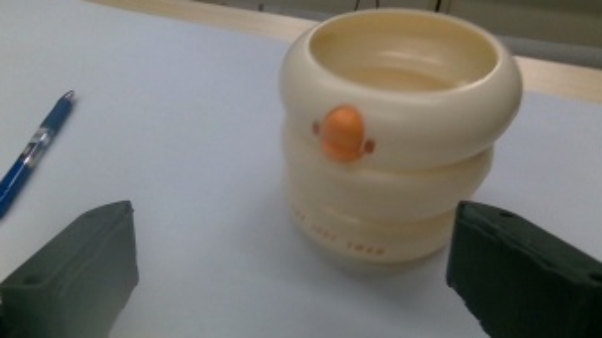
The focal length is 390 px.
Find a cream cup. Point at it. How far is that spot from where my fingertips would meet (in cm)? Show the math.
Where the fingertips would meet: pixel (288, 225), depth ≈ 11.2 cm
Cream cup: pixel (400, 149), depth ≈ 14.6 cm
Ahead = object depth − fingertip depth = 14.6 − 11.2 = 3.4 cm
Right of the fingertips ≈ 4.4 cm
Down from the fingertips ≈ -2.6 cm
Straight-line distance = √(ahead² + right² + down²) = √(3.4² + 4.4² + (-2.6)²) = 6.1 cm
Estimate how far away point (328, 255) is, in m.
0.213
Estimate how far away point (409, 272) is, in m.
0.202
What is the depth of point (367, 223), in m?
0.181
